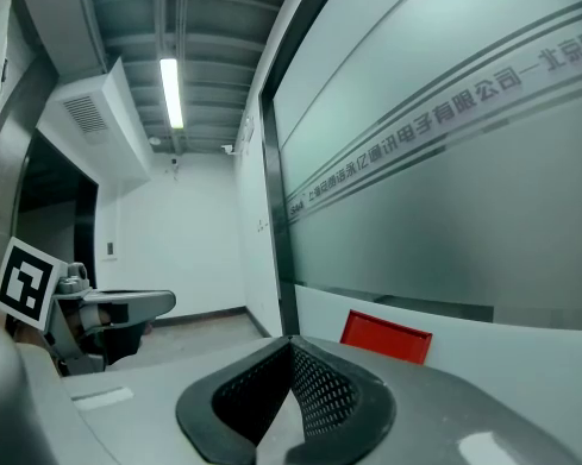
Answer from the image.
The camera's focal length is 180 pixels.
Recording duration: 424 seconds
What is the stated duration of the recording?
The stated duration of the recording is 424 seconds.
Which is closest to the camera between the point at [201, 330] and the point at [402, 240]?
point at [402, 240]
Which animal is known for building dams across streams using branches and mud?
The beaver is known for building dams across streams using branches and mud.
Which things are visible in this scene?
Ceiling light, air vent, glass partition, white walls, red object, gripper, marker panel.
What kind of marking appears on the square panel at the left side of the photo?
A black-and-white fiducial marker pattern.
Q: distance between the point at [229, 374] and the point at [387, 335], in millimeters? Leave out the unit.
687
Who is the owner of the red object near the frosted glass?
The photo cannot show this.
